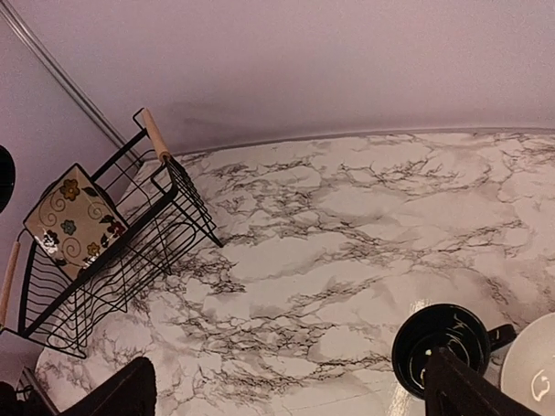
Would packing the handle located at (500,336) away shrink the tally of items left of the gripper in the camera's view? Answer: No
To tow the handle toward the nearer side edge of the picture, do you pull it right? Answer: Yes
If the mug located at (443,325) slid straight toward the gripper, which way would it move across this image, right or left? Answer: Left
